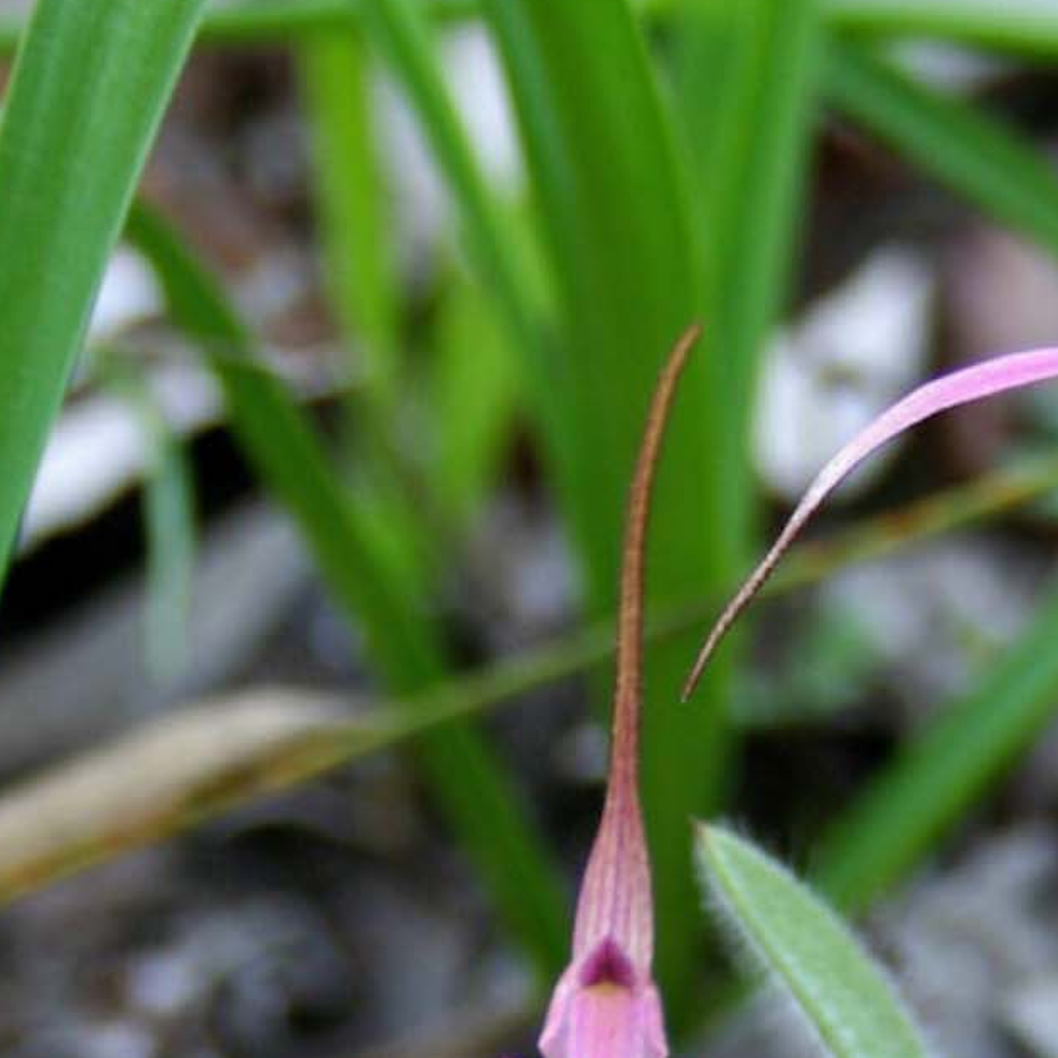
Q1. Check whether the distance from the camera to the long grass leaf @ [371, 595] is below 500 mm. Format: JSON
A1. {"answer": true}

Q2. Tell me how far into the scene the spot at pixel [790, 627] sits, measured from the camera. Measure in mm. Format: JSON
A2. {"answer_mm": 293}

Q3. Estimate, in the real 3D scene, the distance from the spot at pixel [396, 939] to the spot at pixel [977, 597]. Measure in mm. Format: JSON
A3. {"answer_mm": 53}

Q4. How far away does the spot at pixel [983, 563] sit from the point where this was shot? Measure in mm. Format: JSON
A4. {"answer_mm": 304}

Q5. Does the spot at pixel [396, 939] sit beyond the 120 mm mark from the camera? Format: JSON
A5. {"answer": true}

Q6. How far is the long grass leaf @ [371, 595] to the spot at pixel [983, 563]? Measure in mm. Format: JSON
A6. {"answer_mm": 74}

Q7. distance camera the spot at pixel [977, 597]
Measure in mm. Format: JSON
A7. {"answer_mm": 300}

